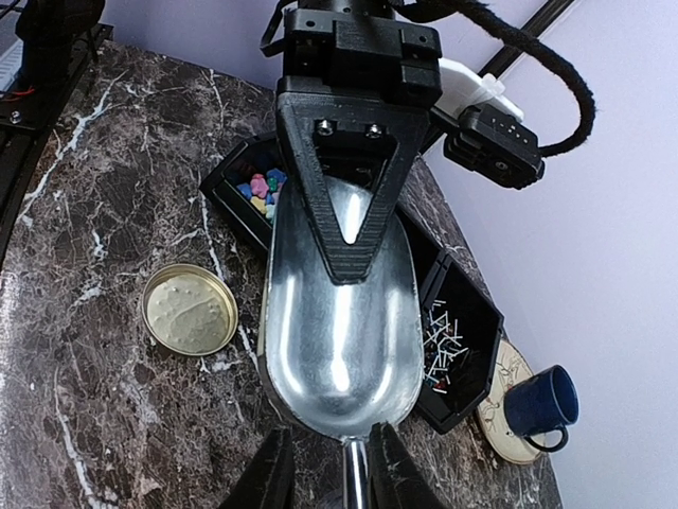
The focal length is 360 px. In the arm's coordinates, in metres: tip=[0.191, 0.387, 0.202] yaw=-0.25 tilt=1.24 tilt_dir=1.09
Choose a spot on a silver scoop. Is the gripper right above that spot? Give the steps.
Silver scoop: pixel (342, 350)
Spot straight below the gripper: (180, 474)
Offset right in the picture ≈ 0.017 m
Offset up in the picture ≈ 0.039 m
Picture right, in the arm's axes = (cos(yaw), sin(yaw)) = (cos(-0.25), sin(-0.25)) = (0.969, -0.247)
Picture up, in the arm's axes = (-sin(yaw), cos(yaw)) = (0.247, 0.969)
Move = offset right · picture right + offset up · picture up = 0.017 · (0.969, -0.247) + 0.039 · (0.247, 0.969) = (0.026, 0.034) m
Target = tip + move = (0.191, 0.387) + (0.026, 0.034) = (0.217, 0.421) m
Length of the move = √(0.026² + 0.034²) = 0.043 m
Lined up (within 0.02 m)? 0.043 ≥ 0.02, so no
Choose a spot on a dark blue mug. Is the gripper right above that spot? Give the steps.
Dark blue mug: pixel (542, 405)
Spot straight below the gripper: (180, 474)
Offset right in the picture ≈ 0.410 m
Offset up in the picture ≈ 0.088 m
Picture right, in the arm's axes = (cos(yaw), sin(yaw)) = (cos(-0.25), sin(-0.25)) = (0.969, -0.247)
Picture up, in the arm's axes = (-sin(yaw), cos(yaw)) = (0.247, 0.969)
Move = offset right · picture right + offset up · picture up = 0.410 · (0.969, -0.247) + 0.088 · (0.247, 0.969) = (0.419, -0.016) m
Target = tip + move = (0.191, 0.387) + (0.419, -0.016) = (0.610, 0.371) m
Length of the move = √(0.419² + (-0.016)²) = 0.419 m
Lined up (within 0.02 m)? 0.419 ≥ 0.02, so no
